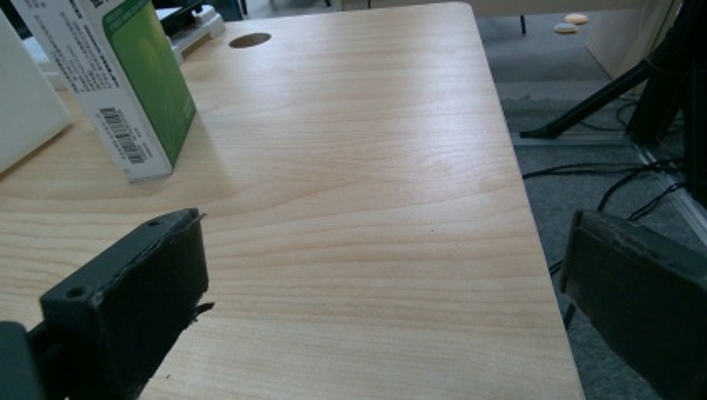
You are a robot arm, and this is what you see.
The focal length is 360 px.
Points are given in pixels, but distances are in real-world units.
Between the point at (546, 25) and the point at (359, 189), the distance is 2.403m.
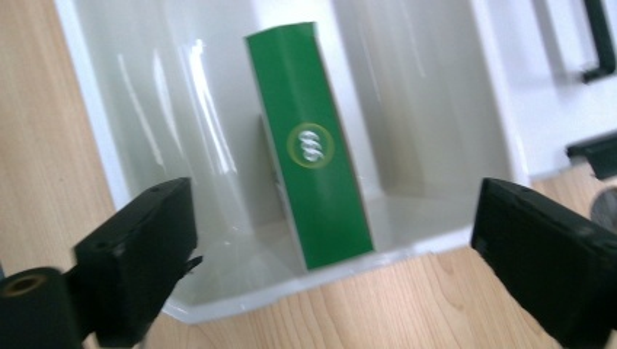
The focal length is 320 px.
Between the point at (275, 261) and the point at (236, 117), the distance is 0.135m.
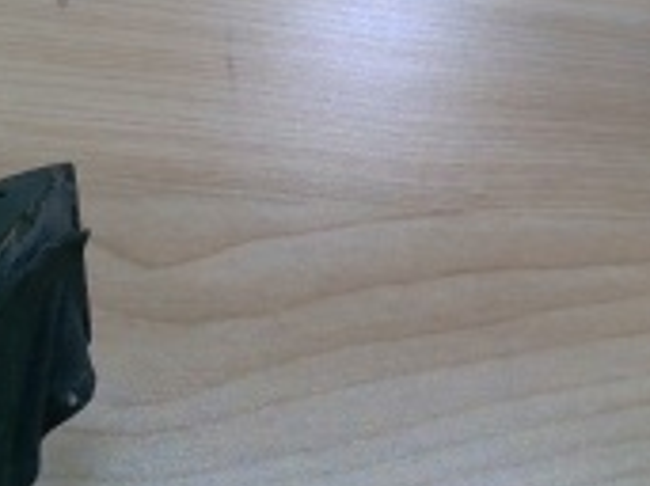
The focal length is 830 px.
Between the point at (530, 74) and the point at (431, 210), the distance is 0.057m.
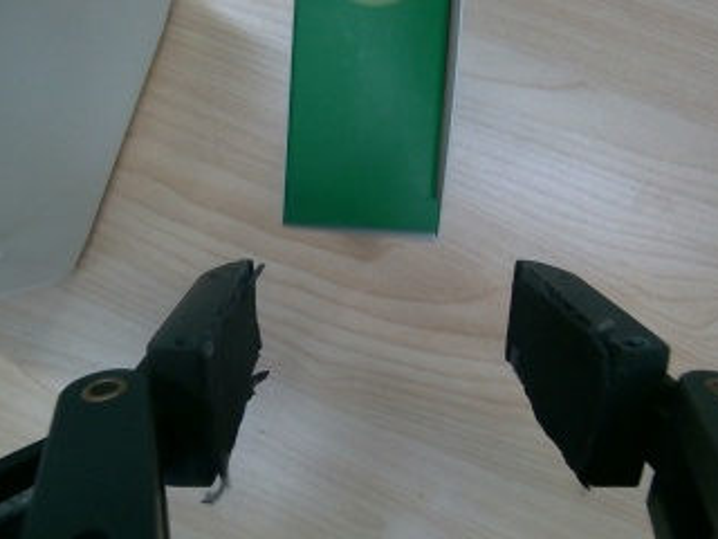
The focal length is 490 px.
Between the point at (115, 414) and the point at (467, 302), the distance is 0.187m.
